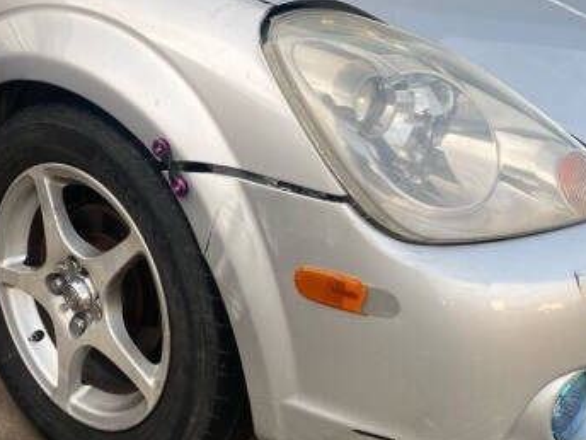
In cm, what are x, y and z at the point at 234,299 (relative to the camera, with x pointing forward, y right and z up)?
(173, -9, -12)

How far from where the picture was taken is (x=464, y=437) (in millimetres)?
1685

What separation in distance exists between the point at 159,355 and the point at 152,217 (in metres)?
0.40

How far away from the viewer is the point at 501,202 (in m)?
1.67

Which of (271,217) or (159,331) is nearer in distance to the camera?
(271,217)

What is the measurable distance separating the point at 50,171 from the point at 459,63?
0.74 m

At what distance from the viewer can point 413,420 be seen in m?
1.69

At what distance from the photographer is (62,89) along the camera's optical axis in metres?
1.95

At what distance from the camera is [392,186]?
164 centimetres

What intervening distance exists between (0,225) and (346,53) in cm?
79

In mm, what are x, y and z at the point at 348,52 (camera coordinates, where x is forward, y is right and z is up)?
(1751, 85, 259)

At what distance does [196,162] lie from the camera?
172 centimetres

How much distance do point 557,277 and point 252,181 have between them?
449 millimetres

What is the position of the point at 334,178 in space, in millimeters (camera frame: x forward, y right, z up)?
(1631, 59, 60)

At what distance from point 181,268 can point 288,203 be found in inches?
8.8

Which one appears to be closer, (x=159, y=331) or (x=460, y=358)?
(x=460, y=358)

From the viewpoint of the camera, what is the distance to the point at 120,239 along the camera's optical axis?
6.81ft

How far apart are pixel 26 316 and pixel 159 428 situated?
43 centimetres

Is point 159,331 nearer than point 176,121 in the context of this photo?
No

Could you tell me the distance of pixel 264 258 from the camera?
5.54ft

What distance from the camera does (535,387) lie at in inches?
65.7
